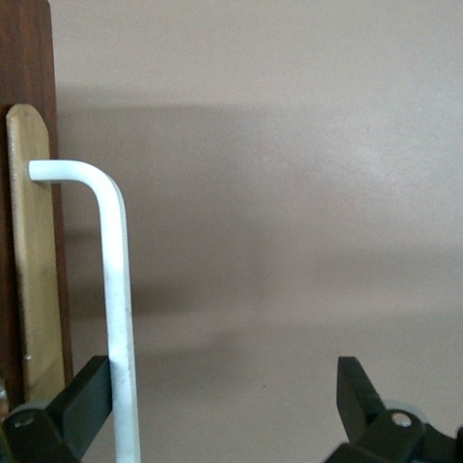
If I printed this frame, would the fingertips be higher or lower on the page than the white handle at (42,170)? lower
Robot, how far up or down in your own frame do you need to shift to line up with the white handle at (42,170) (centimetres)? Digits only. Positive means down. -9
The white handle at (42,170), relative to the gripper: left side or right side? left
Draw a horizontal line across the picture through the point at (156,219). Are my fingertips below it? yes
